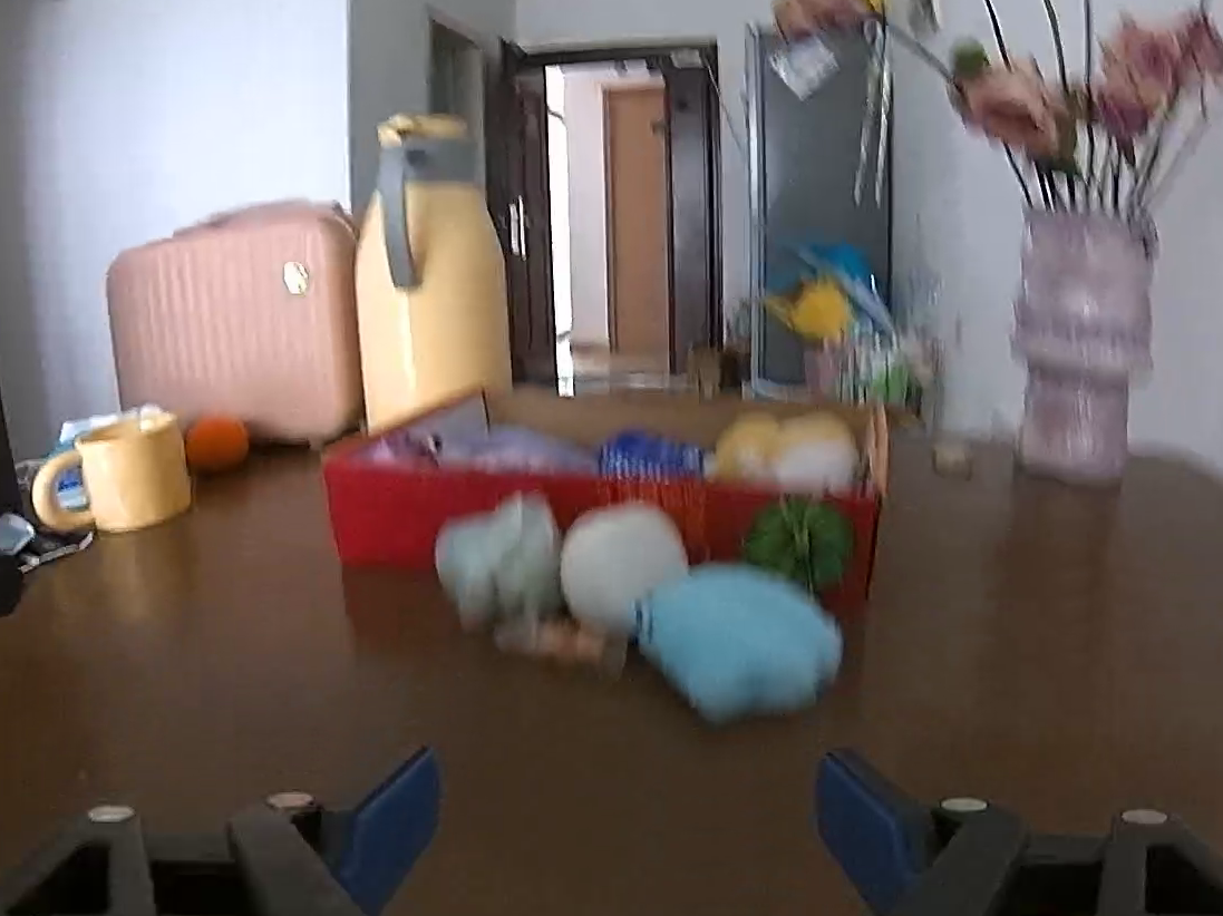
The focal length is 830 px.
Would swinging the camera left bring the red box at 389,509 closer to the middle of the image? Yes
Does nudging the light-blue plush toward the left edge of the picture mean closing in on the vase sideways? No
If the box drawn around the vase is expanded until it covers the light-blue plush too, which vertical edge of the box stays where it was, the left or right one? Right
Scanning upward from the bottom edge of the image, which of the light-blue plush or the vase do you hit last? The vase
Towing the light-blue plush and the vase away from the lens together, is the vase the trailing one? No
